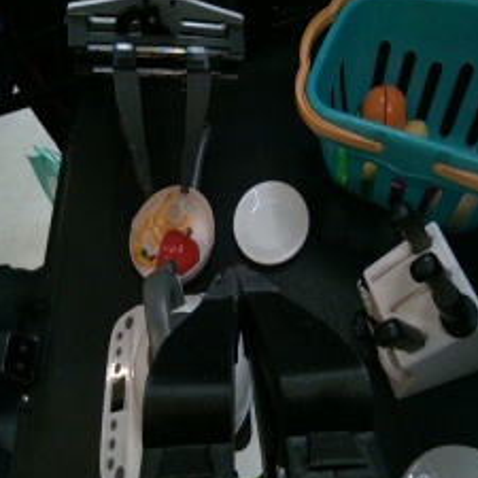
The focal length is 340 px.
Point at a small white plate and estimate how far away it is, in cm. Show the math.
Pixel: (270, 219)
Opposite edges: (234, 223), (309, 223)
Apparent size = 309 - 234 = 75 px
Actual size ~ 10.0 cm
Distance = focal length * actual size / apparent size = 340 * 10.0 / 75 = 45.3 cm
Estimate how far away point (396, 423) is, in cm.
33.2
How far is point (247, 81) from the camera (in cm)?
60.0
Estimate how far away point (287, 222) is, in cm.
45.1
